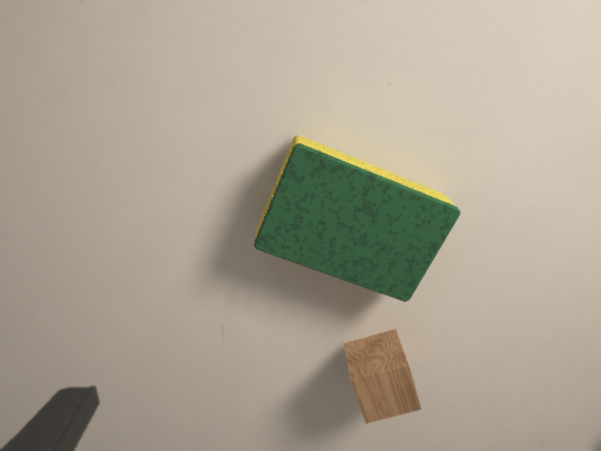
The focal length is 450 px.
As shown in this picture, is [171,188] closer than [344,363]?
Yes

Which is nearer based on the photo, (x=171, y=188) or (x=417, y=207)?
(x=417, y=207)

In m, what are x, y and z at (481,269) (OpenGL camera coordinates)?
(0.125, -0.030, -0.311)

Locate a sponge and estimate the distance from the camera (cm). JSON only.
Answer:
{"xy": [353, 220], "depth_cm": 26.4}

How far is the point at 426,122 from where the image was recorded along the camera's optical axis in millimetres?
270

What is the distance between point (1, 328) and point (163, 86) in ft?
0.699

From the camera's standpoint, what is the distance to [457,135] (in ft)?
0.898

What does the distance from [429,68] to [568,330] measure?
223 mm

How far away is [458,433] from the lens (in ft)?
1.224

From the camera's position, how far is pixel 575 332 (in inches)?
13.19

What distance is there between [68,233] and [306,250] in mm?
157

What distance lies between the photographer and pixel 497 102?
0.875ft

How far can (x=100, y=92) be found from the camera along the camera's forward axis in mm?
259

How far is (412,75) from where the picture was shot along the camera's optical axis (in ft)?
0.851

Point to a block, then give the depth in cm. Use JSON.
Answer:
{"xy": [380, 376], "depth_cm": 29.6}

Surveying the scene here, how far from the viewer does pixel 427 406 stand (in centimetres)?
36.0

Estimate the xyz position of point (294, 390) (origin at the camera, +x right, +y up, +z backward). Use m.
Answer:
(-0.005, -0.128, -0.350)

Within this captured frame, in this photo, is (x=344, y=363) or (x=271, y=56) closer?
(x=271, y=56)

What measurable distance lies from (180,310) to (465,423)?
24.8 centimetres
